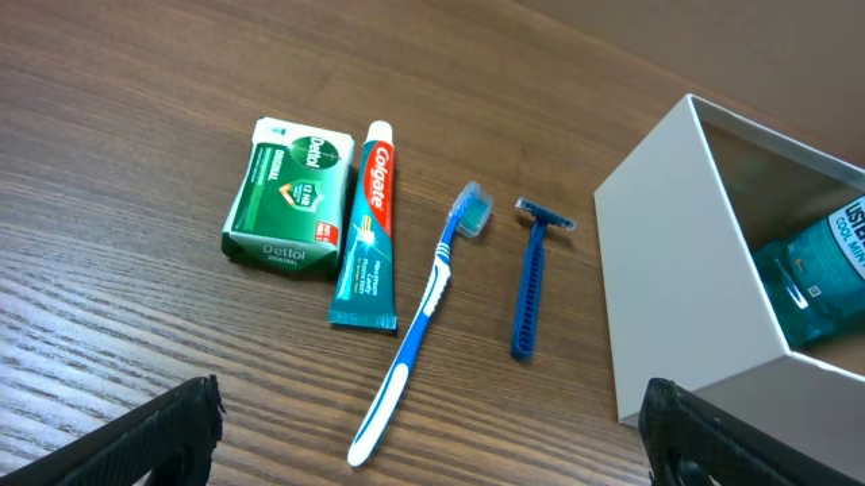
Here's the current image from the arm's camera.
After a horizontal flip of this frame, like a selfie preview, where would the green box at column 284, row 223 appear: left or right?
Right

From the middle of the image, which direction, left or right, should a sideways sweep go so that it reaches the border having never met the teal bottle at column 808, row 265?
Left

